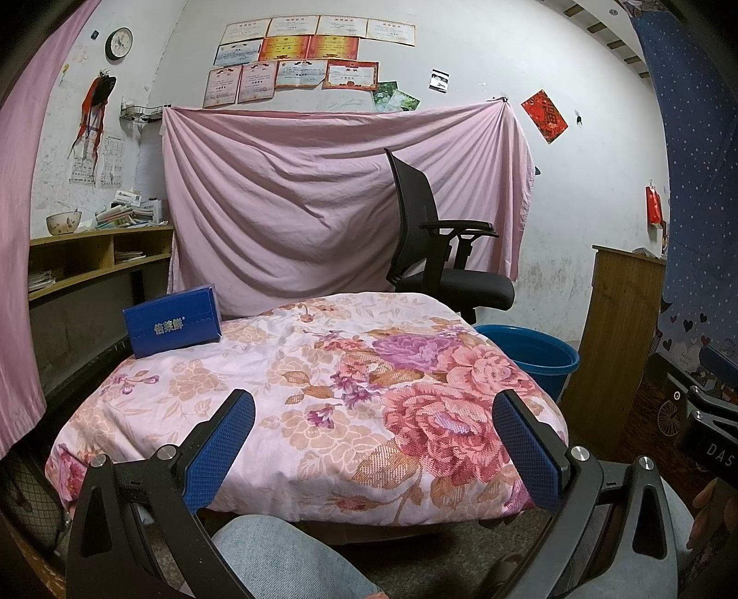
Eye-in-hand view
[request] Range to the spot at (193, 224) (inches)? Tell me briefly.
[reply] Close to 43.0in.
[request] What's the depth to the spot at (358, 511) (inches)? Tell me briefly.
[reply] 7.9in or so.
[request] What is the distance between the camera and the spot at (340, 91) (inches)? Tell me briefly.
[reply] The depth is 43.6in.
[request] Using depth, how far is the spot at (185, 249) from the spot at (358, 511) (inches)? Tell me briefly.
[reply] I'd say 52.2in.
